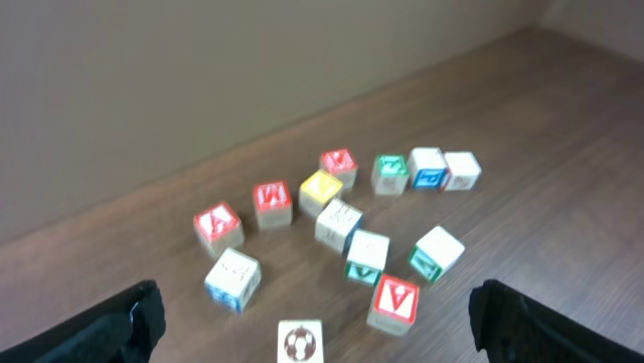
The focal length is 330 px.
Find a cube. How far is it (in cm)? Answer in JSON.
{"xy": [233, 278], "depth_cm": 24.3}
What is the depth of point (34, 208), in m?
0.283
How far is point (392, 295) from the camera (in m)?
0.240
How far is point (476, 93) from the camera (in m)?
0.489
